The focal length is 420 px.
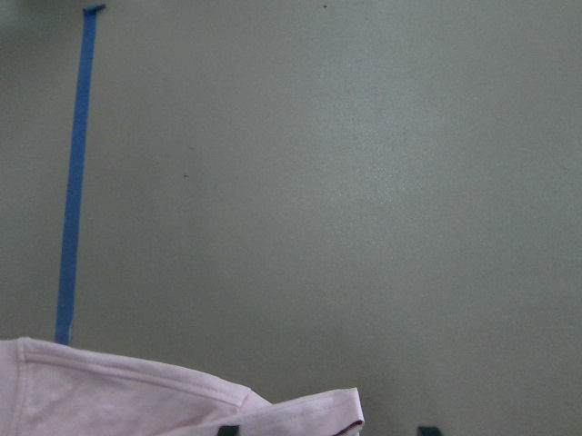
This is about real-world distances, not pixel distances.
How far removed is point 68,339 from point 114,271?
46 mm

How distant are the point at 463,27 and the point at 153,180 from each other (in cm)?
25.9

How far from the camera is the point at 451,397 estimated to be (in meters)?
0.229

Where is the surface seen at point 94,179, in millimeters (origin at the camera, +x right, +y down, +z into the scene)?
(-133, -25, 283)

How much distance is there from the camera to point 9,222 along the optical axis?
27.4 cm

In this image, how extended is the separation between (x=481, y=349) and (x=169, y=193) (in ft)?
0.697

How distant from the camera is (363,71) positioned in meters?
0.311

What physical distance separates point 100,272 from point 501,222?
25.2cm

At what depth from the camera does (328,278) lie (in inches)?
10.03

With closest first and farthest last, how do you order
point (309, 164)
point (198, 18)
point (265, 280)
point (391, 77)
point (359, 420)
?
point (359, 420) → point (265, 280) → point (309, 164) → point (391, 77) → point (198, 18)

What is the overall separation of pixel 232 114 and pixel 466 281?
190 millimetres

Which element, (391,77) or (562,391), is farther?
(391,77)

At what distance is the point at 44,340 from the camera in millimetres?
246

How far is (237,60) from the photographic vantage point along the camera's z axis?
1.042 ft

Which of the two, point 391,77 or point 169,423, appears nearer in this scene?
point 169,423

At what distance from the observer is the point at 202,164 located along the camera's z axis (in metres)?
0.285

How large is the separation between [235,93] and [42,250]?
0.167 meters

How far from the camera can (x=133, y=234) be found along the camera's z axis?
268mm

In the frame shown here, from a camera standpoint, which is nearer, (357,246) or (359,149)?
(357,246)

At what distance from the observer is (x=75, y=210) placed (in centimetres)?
27.6

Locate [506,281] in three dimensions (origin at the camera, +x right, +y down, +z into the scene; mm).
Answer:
(128, 39, 252)

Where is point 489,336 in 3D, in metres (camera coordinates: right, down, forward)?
(0.113, 0.069, 0.240)

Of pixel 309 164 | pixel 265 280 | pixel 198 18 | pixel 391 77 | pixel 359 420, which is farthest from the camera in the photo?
pixel 198 18
